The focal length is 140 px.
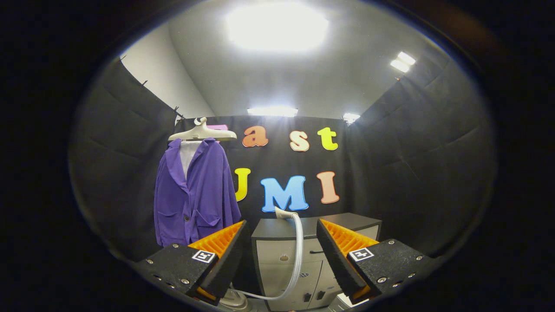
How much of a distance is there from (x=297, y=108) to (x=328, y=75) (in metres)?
1.346

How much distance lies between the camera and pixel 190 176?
1.594 feet

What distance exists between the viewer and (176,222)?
39.5 centimetres

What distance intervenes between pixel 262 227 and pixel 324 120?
4.106 feet

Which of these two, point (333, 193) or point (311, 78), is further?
point (311, 78)

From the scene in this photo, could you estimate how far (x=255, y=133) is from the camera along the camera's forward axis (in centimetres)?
126.4

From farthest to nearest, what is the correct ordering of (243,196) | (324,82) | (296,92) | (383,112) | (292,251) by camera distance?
(296,92), (324,82), (243,196), (383,112), (292,251)

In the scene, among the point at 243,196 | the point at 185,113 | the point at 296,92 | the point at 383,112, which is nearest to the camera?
the point at 383,112

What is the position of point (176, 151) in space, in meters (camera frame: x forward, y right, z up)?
(0.501, -0.472, 0.049)

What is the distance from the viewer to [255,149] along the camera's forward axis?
1.199 meters

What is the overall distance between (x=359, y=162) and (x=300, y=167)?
495mm

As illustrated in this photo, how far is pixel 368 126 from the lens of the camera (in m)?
0.936

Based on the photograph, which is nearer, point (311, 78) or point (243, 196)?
point (243, 196)

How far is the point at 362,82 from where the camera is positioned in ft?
6.939

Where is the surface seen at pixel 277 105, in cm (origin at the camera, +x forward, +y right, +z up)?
(323.2, -12.3, 157.5)

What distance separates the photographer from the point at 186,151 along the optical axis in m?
0.534

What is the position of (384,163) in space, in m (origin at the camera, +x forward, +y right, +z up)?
(0.767, 0.676, -0.015)

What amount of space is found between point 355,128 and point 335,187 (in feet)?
2.049

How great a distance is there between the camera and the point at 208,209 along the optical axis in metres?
0.449

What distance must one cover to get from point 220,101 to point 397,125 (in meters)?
3.580

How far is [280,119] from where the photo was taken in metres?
1.348

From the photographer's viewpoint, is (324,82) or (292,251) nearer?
(292,251)

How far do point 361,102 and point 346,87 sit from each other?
74.2 cm
